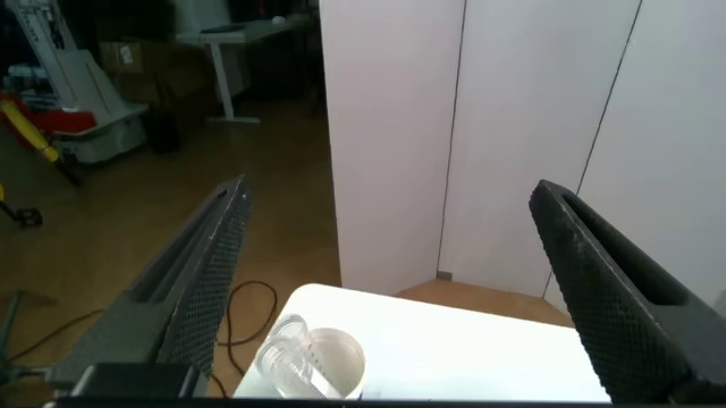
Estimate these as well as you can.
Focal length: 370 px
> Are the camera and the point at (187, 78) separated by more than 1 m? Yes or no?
yes
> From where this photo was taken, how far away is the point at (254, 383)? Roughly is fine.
roughly 0.4 m
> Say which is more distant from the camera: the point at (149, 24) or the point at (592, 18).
the point at (149, 24)
